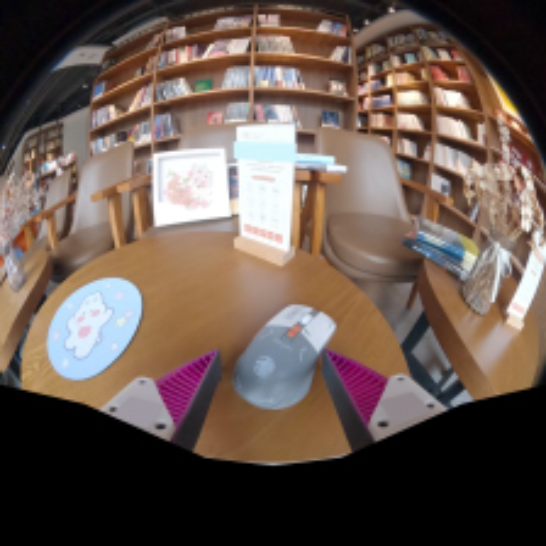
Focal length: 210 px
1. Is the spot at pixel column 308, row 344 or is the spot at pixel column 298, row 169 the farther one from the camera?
The spot at pixel column 298, row 169.
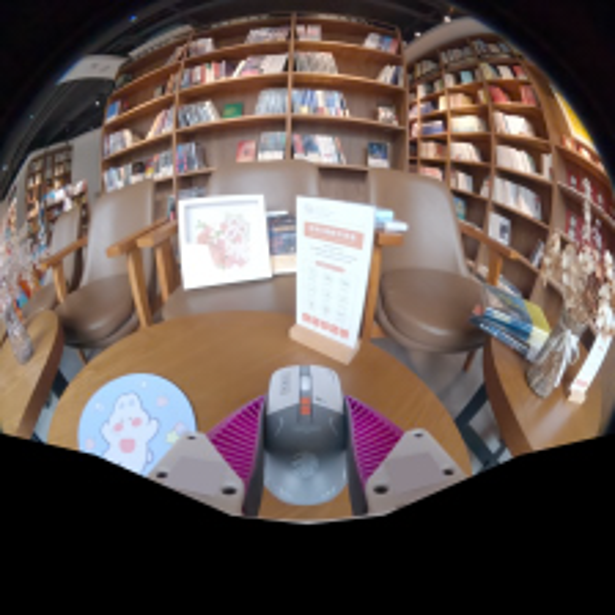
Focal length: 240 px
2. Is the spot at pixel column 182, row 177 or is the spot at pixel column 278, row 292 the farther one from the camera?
The spot at pixel column 182, row 177.
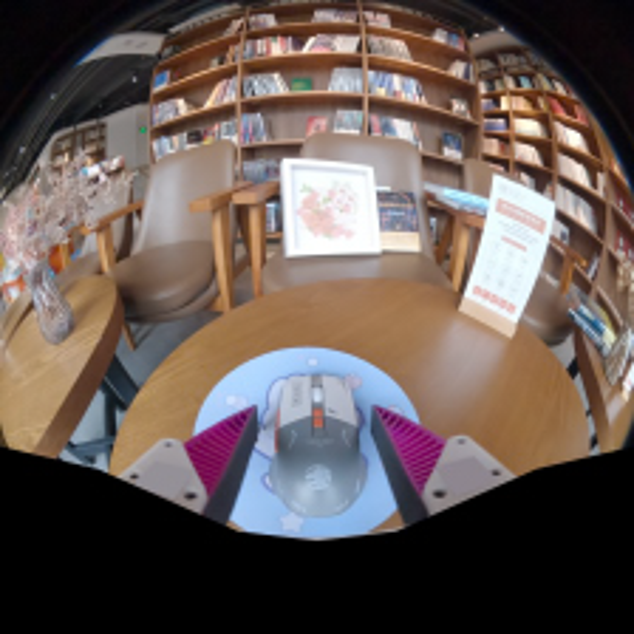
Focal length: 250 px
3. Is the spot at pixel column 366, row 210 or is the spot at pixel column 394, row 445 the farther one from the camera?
The spot at pixel column 366, row 210.
